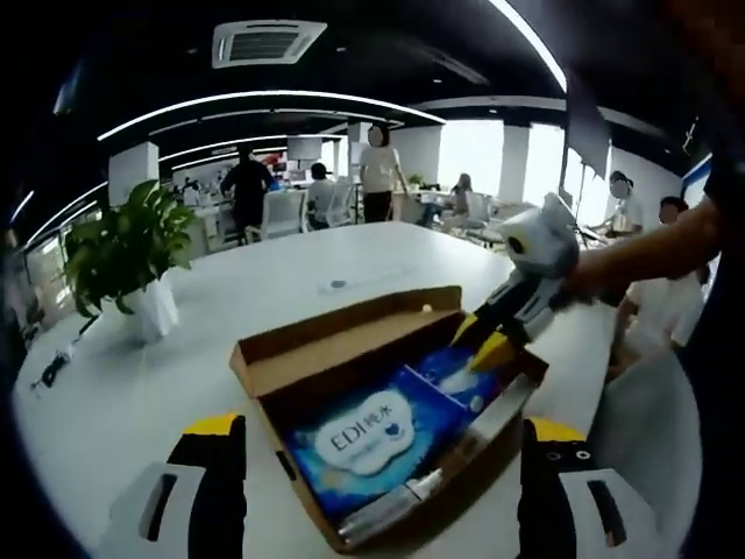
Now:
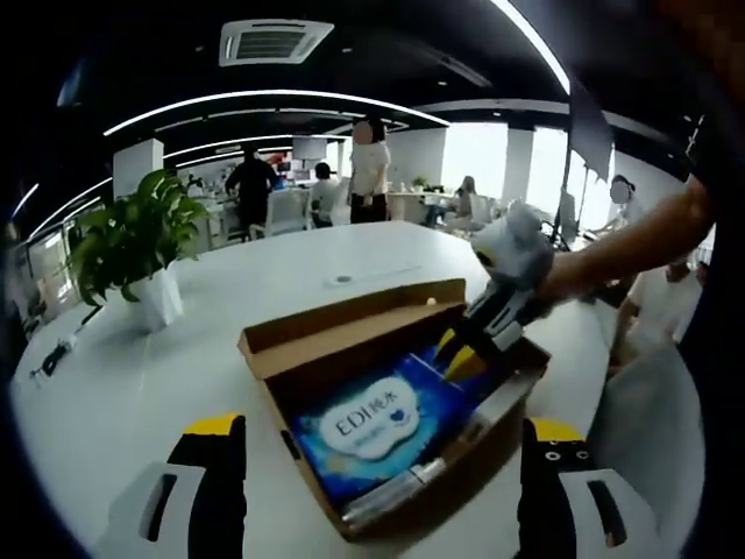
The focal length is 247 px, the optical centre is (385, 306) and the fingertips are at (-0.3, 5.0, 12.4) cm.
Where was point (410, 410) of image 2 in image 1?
[405, 424]
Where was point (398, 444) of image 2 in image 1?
[393, 458]
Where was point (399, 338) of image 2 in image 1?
[395, 348]
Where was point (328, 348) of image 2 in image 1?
[323, 361]
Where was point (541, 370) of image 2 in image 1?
[538, 381]
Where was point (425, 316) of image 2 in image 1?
[421, 325]
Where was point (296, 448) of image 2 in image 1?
[292, 468]
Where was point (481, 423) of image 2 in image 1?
[476, 438]
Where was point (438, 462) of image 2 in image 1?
[434, 475]
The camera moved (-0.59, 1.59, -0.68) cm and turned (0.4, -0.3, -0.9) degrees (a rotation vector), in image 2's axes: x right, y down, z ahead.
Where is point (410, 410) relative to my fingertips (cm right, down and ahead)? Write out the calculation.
In image 1: (405, 424)
Lens distortion: too large to triangulate
Depth ≈ 24.7 cm
Right of the camera ≈ 2.7 cm
Down from the camera ≈ 11.1 cm
From the fingertips = (right, down, depth) - fingertips = (2.7, 11.1, 24.7) - (-0.3, 5.0, 12.4) = (3.0, 6.1, 12.3) cm
If I closed now, would that point be between the fingertips? no
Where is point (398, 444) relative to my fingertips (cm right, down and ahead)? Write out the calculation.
In image 1: (393, 458)
Lens distortion: too large to triangulate
Depth ≈ 21.7 cm
Right of the camera ≈ 1.3 cm
Down from the camera ≈ 13.6 cm
From the fingertips = (right, down, depth) - fingertips = (1.3, 13.6, 21.7) - (-0.3, 5.0, 12.4) = (1.6, 8.6, 9.3) cm
If I closed now, would that point be between the fingertips? no
